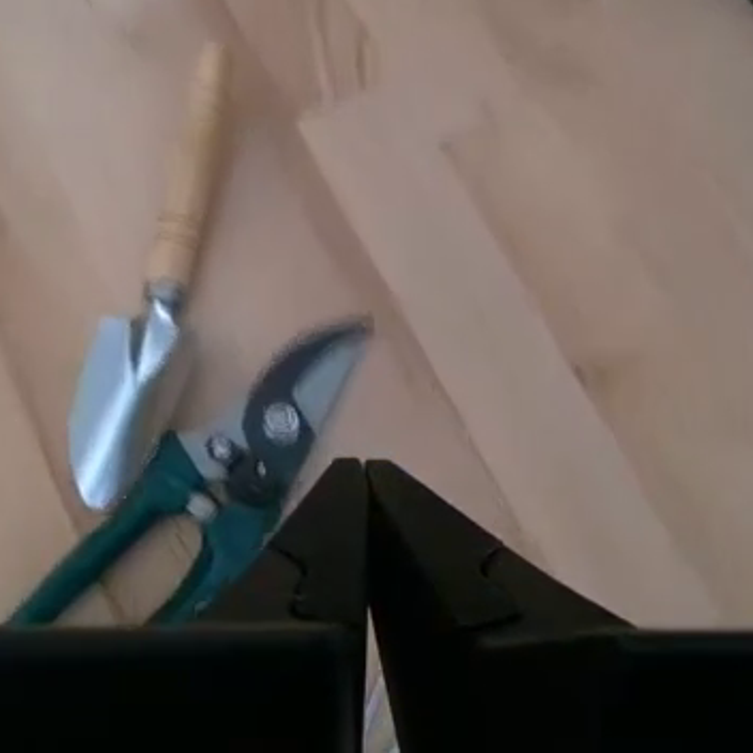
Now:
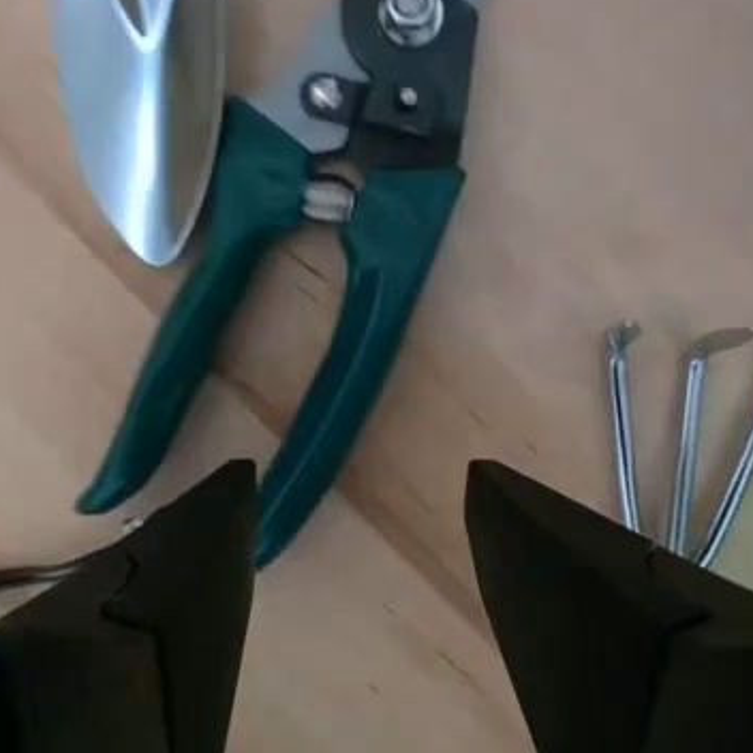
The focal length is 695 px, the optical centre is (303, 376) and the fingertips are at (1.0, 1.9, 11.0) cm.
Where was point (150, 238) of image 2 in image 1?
[93, 493]
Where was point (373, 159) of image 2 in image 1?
[234, 493]
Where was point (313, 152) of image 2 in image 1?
[203, 477]
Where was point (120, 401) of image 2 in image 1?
[36, 579]
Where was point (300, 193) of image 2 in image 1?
[188, 496]
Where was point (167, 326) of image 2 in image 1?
[82, 547]
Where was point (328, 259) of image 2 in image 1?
[192, 537]
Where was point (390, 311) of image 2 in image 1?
[213, 582]
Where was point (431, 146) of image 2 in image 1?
[267, 497]
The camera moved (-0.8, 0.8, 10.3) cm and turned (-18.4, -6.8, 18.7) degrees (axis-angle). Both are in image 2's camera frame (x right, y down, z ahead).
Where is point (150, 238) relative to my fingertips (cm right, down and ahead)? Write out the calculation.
In image 1: (93, 493)
Lens distortion: small
Corrected for the turn = (93, 493) rotated by (18.4, 6.8, -18.7) degrees = (193, 317)
Parallax in y = 317 - 238 = 79 px
Pixels from centre = 317 - 376 = -59 px
Depth = (focal length · move down - pixels from centre · move ahead) / parallax = (695 · 0.8 - (-59) · 10.3) / 79 = (556 - (-607.7)) / 79 = 1163.7 / 79 = 14.7 cm
Right of the camera = (x - centre x) · depth / focal length = (150 - 303) · 14.7 / 695 = -3.2 cm
Down from the camera = (y - centre y) · depth / focal length = (238 - 376) · 14.7 / 695 = -2.9 cm
Offset = (right, down, depth) - fingertips = (-3.2, -2.9, 14.7) - (1.0, 1.9, 11.0) = (-4.2, -4.8, 3.7) cm
Between the fingers? no
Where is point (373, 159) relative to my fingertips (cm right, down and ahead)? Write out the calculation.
In image 1: (234, 493)
Lens distortion: small
Corrected for the turn = (234, 493) rotated by (18.4, 6.8, -18.7) degrees = (321, 274)
Parallax in y = 274 - 159 = 115 px
Pixels from centre = 274 - 376 = -102 px
Depth = (focal length · move down - pixels from centre · move ahead) / parallax = (695 · 0.8 - (-102) · 10.3) / 115 = (556 - (-1050.6)) / 115 = 1606.6 / 115 = 14.0 cm
Right of the camera = (x - centre x) · depth / focal length = (373 - 303) · 14.0 / 695 = 1.4 cm
Down from the camera = (y - centre y) · depth / focal length = (159 - 376) · 14.0 / 695 = -4.4 cm
Offset = (right, down, depth) - fingertips = (1.4, -4.4, 14.0) - (1.0, 1.9, 11.0) = (0.4, -6.3, 3.0) cm
Between the fingers? no
